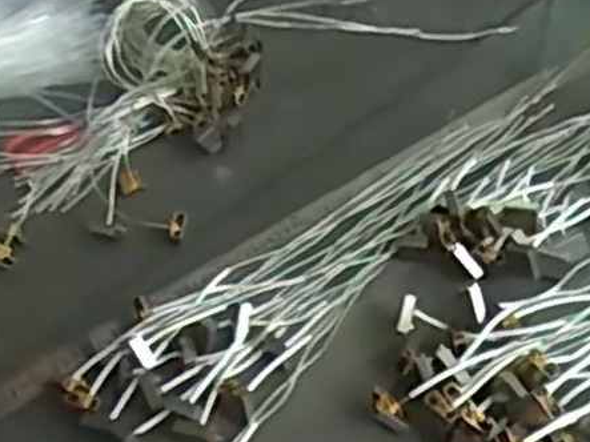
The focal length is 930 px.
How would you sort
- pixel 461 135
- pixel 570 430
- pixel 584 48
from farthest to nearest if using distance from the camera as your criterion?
1. pixel 584 48
2. pixel 461 135
3. pixel 570 430

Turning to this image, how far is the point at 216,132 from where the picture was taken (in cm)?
107.2

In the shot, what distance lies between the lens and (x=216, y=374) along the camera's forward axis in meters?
0.787

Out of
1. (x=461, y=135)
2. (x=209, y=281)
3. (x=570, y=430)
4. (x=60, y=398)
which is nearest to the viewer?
(x=570, y=430)

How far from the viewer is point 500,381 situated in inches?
28.70

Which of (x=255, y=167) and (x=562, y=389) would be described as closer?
(x=562, y=389)

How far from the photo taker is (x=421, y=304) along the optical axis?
2.707ft

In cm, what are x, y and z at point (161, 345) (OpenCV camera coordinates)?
(-11.5, 10.8, 81.4)

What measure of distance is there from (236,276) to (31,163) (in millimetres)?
326

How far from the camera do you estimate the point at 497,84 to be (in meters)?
1.205

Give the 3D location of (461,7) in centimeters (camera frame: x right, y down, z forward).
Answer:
(23.0, -29.5, 127.9)

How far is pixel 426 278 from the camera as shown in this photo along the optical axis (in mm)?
861

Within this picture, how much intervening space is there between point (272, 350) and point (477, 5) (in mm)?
687

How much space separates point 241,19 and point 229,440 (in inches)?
23.25

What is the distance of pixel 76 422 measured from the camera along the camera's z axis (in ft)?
2.533

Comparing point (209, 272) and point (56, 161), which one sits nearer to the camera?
point (209, 272)

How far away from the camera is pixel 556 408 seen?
2.274 ft

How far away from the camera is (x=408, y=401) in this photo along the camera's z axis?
0.733 meters

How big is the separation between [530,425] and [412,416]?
9.4cm

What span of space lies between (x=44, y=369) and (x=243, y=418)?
0.191 m

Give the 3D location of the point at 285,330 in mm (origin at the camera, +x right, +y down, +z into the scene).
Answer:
(-8, 98, 829)

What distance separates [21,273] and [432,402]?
0.527 m

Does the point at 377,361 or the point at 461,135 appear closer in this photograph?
the point at 377,361
